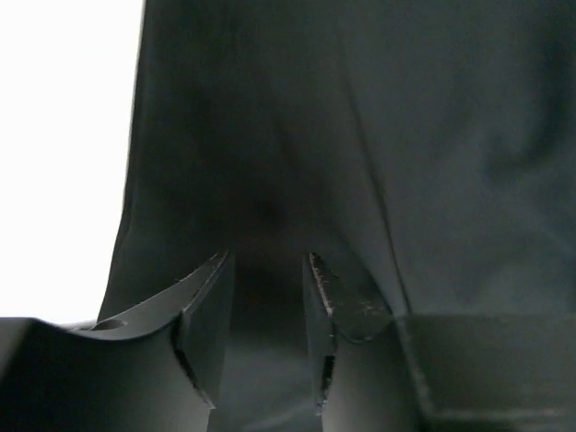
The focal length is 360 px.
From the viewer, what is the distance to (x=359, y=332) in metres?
0.07

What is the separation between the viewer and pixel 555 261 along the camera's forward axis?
238 millimetres

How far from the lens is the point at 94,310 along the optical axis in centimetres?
19.7

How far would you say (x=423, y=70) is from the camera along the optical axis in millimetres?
160

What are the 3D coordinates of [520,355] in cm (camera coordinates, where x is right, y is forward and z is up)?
(2.1, 3.2, -1.2)

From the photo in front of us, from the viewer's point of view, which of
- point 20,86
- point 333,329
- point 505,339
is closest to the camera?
point 505,339

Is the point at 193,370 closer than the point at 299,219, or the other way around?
the point at 193,370

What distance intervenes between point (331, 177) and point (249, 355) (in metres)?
0.12

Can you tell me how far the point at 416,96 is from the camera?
166 millimetres

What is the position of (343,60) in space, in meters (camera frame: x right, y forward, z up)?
(0.023, 0.149, 0.064)

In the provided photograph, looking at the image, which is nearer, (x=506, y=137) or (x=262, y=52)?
(x=262, y=52)

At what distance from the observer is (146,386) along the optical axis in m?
0.06

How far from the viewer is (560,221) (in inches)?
8.78

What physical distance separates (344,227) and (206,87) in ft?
0.32

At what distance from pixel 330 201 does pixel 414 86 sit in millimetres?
65

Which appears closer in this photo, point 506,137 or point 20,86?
point 20,86

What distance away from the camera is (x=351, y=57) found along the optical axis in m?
0.15

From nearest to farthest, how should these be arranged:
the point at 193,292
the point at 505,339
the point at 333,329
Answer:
1. the point at 505,339
2. the point at 333,329
3. the point at 193,292

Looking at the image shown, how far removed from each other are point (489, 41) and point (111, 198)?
0.598 feet

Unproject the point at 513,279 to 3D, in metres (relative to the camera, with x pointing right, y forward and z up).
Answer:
(0.150, 0.239, -0.042)

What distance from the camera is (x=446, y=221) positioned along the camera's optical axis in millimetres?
210

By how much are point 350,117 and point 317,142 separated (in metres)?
0.02

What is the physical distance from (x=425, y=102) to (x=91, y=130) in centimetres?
14.5
